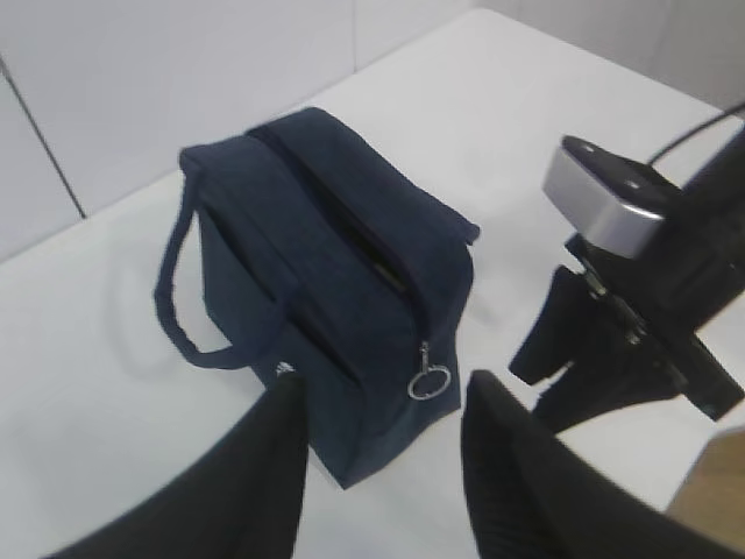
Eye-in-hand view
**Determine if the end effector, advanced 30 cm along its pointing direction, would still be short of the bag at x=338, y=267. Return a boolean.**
False

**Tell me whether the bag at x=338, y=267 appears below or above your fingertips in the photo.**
Above

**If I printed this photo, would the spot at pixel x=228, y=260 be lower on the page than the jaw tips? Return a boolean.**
False

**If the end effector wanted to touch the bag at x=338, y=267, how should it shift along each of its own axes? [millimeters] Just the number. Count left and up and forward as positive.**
(+23, -42, +197)

